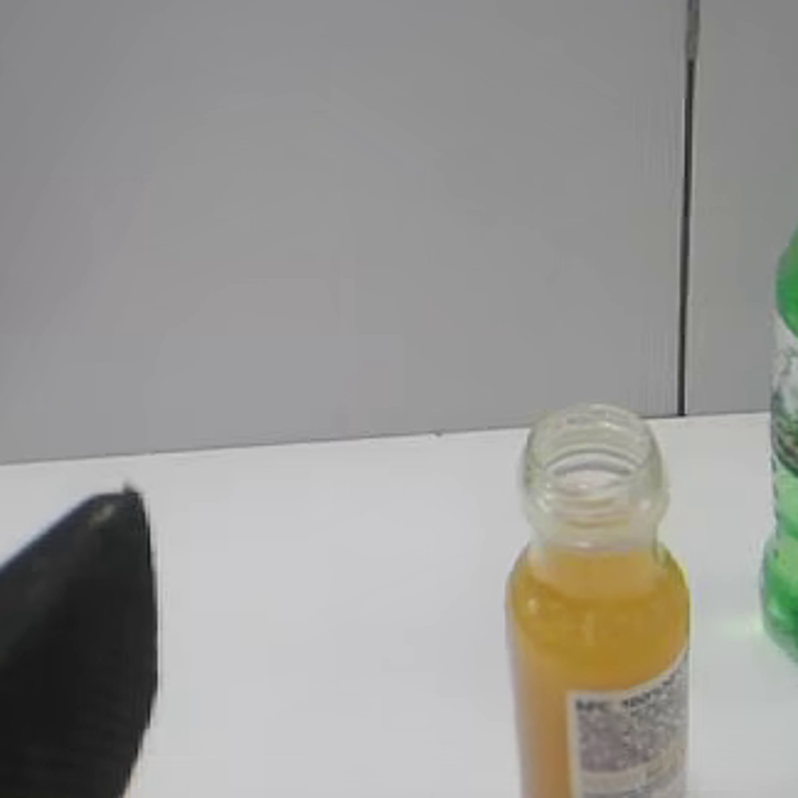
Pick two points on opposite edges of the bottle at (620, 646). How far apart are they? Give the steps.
Physical span: about 4.8 cm
Opposite edges: (511, 646), (685, 646)
Apparent span = 685 - 511 = 174 px
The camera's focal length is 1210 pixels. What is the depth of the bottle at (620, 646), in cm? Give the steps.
Distance from the camera = focal length * physical span / apparent span = 1210 * 4.8 / 174 = 33.4 cm
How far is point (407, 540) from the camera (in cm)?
55.5
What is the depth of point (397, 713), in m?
0.472
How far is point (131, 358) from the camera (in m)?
0.587
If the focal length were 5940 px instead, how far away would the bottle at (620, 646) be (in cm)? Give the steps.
Distance from the camera = focal length * physical span / apparent span = 5940 * 4.8 / 174 = 163.9 cm
